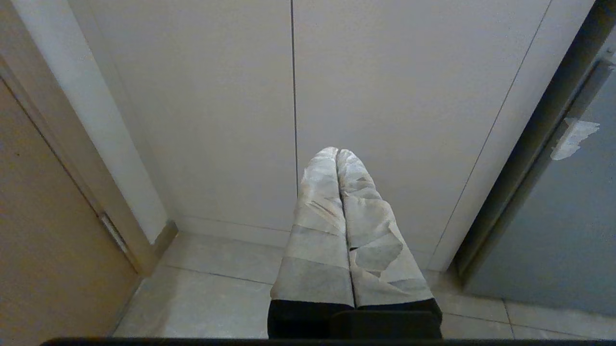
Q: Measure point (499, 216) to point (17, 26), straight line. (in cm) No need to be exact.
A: 137 centimeters
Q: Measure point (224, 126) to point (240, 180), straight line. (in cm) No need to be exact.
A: 23 centimeters
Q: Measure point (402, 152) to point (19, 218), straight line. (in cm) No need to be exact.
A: 102 centimeters
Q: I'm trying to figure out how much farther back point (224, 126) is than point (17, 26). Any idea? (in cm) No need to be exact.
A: 28 centimeters
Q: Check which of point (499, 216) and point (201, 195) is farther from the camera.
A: Point (201, 195)
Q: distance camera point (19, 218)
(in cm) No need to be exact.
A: 77 centimeters
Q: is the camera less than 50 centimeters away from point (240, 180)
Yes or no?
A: No
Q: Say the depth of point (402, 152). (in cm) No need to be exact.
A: 94 centimeters
